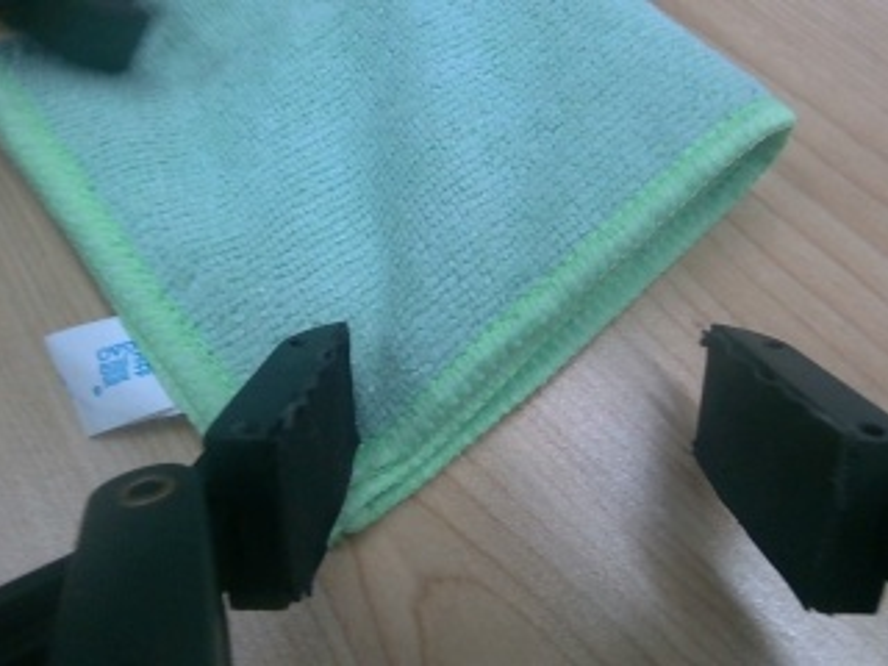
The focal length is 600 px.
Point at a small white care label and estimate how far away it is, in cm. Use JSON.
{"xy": [106, 376], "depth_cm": 10.0}
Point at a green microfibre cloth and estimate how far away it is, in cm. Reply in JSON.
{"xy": [431, 173], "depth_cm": 10.0}
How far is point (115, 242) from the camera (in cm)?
10.2
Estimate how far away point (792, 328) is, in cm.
11.8
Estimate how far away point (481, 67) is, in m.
0.106
